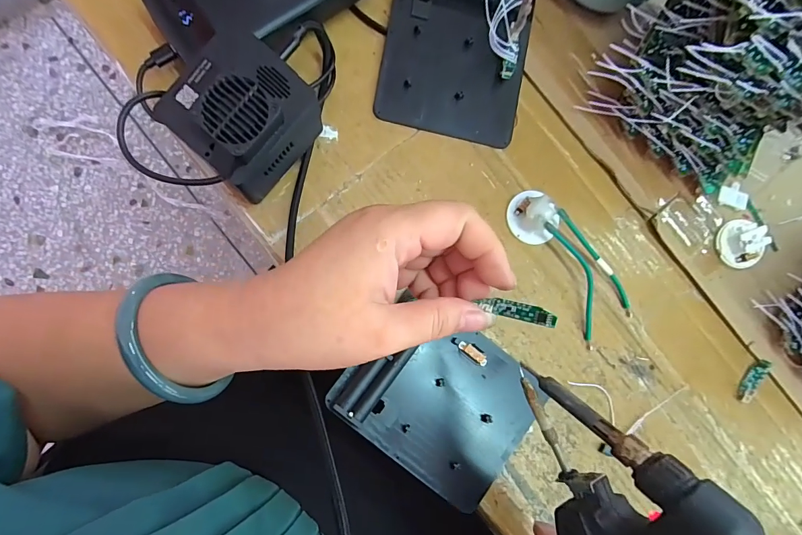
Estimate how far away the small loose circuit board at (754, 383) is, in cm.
31.8
